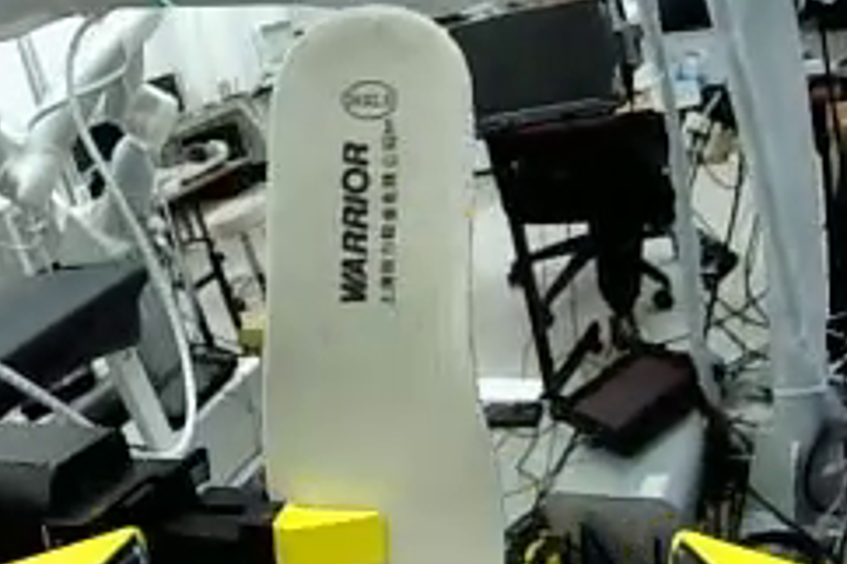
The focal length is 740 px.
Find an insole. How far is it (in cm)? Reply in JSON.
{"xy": [372, 145], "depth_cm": 23.5}
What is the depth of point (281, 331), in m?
0.248
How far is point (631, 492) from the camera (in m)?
1.077
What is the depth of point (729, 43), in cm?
78.9
